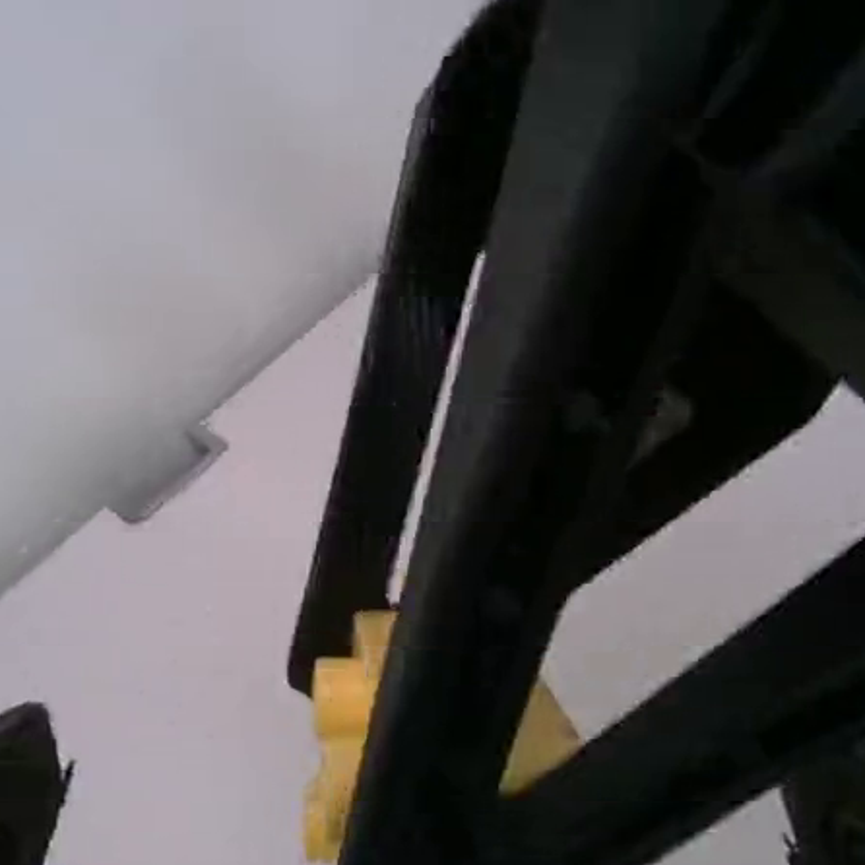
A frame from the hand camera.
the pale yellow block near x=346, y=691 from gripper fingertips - 0.7 in
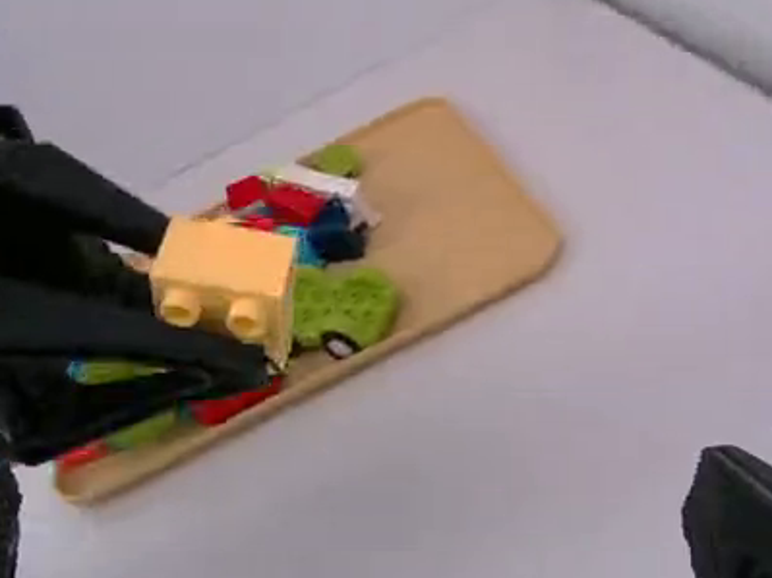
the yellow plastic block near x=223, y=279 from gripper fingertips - 3.7 in
